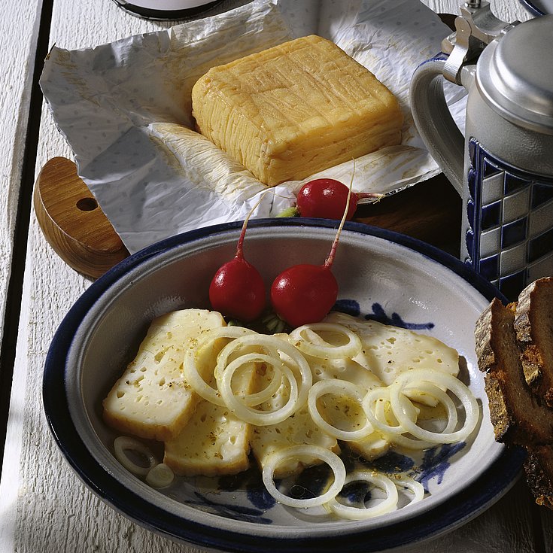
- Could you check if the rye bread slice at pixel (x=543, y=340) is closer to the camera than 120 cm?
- yes
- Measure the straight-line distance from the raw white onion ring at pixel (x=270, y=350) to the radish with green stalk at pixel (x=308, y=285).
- about 4.6 cm
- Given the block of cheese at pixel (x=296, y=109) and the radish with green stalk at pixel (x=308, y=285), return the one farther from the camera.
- the block of cheese
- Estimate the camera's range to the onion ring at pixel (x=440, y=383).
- about 57.7 cm
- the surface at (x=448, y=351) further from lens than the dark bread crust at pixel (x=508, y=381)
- yes
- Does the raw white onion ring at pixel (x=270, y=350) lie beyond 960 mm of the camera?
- no
